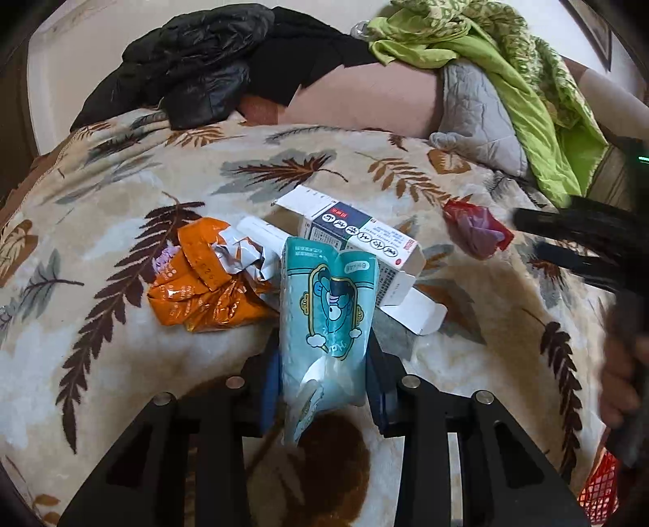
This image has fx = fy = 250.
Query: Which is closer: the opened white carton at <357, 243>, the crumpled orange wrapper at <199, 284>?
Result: crumpled orange wrapper
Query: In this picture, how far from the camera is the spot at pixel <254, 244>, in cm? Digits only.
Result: 12.5
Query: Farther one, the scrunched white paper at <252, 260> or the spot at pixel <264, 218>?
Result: spot at pixel <264, 218>
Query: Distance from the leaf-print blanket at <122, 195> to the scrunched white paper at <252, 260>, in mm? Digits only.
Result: 198
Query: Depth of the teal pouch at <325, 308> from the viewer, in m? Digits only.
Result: 0.102
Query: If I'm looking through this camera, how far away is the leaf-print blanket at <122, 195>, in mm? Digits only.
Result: 186
